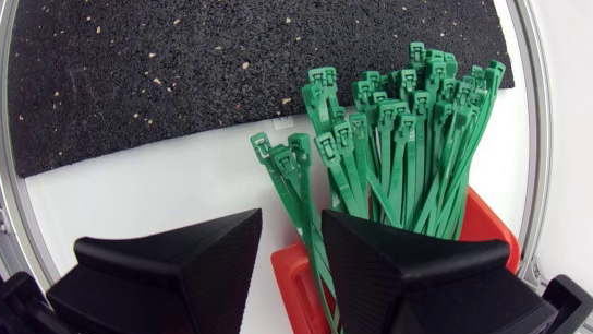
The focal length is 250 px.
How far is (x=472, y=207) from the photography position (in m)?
0.132

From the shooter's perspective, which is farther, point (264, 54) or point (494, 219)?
point (264, 54)

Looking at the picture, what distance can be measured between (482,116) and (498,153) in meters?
0.223

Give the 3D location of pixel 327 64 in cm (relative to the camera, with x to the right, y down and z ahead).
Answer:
(2.3, -7.4, 17.0)

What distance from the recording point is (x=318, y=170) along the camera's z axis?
19.1cm

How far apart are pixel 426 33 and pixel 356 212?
183 millimetres

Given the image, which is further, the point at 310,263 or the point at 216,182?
the point at 216,182

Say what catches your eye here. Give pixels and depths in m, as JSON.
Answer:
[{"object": "box", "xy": [483, 233], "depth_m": 0.125}]

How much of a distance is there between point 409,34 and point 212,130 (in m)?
0.184

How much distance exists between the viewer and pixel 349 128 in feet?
0.344

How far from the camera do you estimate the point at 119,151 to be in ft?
0.508

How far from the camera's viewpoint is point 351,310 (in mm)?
70

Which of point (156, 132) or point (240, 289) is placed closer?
point (240, 289)

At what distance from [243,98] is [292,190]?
0.080 meters

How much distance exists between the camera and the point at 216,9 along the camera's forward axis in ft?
0.476

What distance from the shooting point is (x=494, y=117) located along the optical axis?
0.764 feet

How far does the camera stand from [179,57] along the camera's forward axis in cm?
14.7

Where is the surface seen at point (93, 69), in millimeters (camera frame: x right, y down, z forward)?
(-157, -71, 132)
